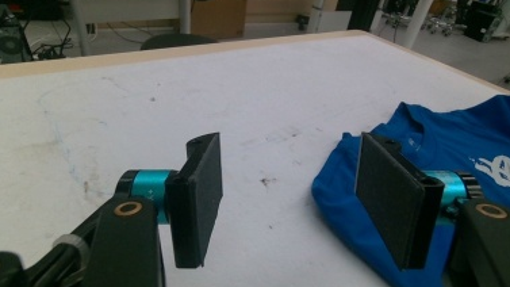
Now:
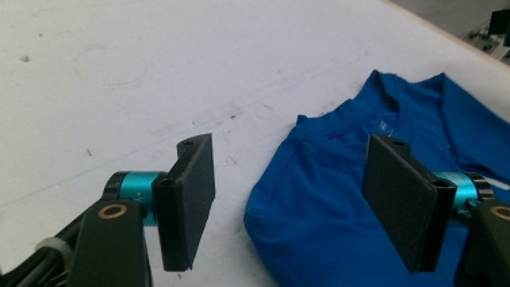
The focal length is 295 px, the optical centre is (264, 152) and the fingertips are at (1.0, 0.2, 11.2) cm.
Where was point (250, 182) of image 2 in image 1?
[312, 175]
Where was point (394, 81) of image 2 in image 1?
[419, 111]
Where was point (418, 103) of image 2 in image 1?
[441, 127]
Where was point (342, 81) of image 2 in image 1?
[375, 112]
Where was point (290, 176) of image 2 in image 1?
[340, 172]
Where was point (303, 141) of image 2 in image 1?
[348, 149]
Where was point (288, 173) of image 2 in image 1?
[339, 171]
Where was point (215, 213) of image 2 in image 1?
[288, 194]
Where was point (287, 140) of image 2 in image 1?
[336, 149]
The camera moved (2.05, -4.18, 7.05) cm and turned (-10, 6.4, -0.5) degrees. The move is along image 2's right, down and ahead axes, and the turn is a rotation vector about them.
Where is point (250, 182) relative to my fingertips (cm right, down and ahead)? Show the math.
In image 1: (312, 175)
Lens distortion: small
Corrected for the turn = (312, 175) rotated by (10, -6.4, 0.5) degrees = (279, 124)
Disparity in y = 124 - 182 = -58 px
Pixels from centre = 124 - 152 = -28 px
Depth = (focal length × move down - pixels from centre × move ahead) / disparity = (295 × (-4.18) - (-28) × 7.05) / (-58) = (-1233.1 - (-197.4)) / (-58) = -1035.7 / (-58) = 17.9 cm
Right of the camera = (x - centre x) × depth / focal length = (250 - 264) × 17.9 / 295 = -0.8 cm
Down from the camera = (y - centre y) × depth / focal length = (182 - 152) × 17.9 / 295 = 1.8 cm
From the fingertips = (right, down, depth) - fingertips = (-0.8, 1.8, 17.9) - (1.0, 0.2, 11.2) = (-1.8, 1.6, 6.7) cm
Between the fingers? no
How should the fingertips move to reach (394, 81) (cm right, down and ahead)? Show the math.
In image 1: (419, 111)
Lens distortion: small
Corrected for the turn = (419, 111) rotated by (10, -6.4, 0.5) degrees = (385, 61)
Disparity in y = 61 - 81 = -20 px
Pixels from centre = 61 - 152 = -91 px
Depth = (focal length × move down - pixels from centre × move ahead) / disparity = (295 × (-4.18) - (-91) × 7.05) / (-20) = (-1233.1 - (-641.55)) / (-20) = -591.55 / (-20) = 29.6 cm
Right of the camera = (x - centre x) × depth / focal length = (394 - 264) × 29.6 / 295 = 13.0 cm
Down from the camera = (y - centre y) × depth / focal length = (81 - 152) × 29.6 / 295 = -7.1 cm
From the fingertips = (right, down, depth) - fingertips = (13.0, -7.1, 29.6) - (1.0, 0.2, 11.2) = (12.0, -7.3, 18.4) cm
Between the fingers? no
